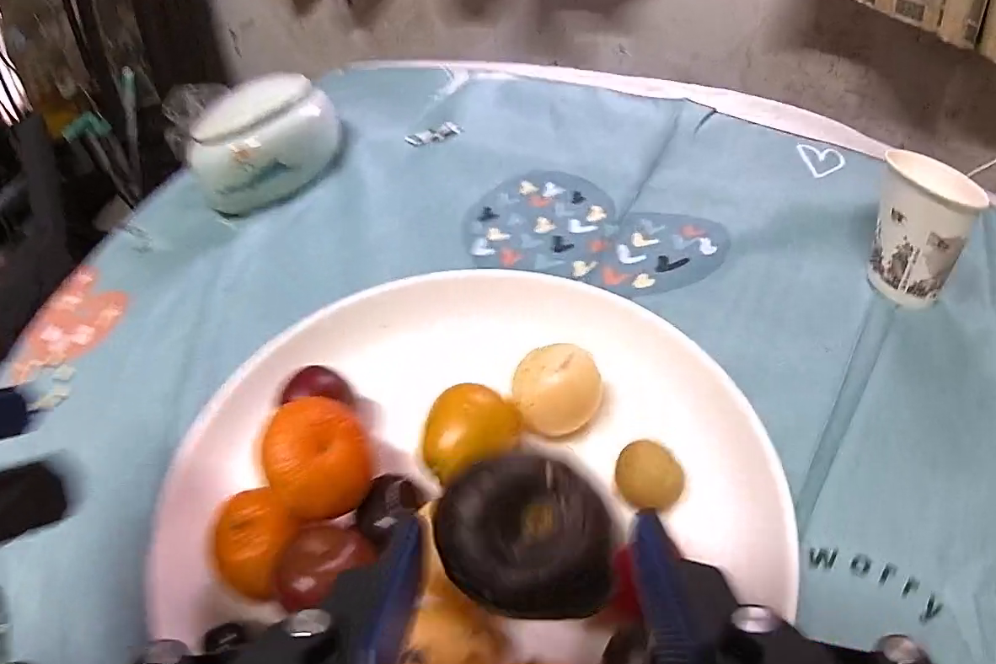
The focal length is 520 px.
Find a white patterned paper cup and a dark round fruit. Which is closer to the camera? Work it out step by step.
White patterned paper cup: pixel (929, 204), depth ≈ 20.5 cm
Dark round fruit: pixel (522, 531), depth ≈ 10.7 cm
Compare the depths: 10.7 < 20.5
Answer: dark round fruit
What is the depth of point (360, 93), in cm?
47.9
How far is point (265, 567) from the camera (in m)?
0.160
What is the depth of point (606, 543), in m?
0.108
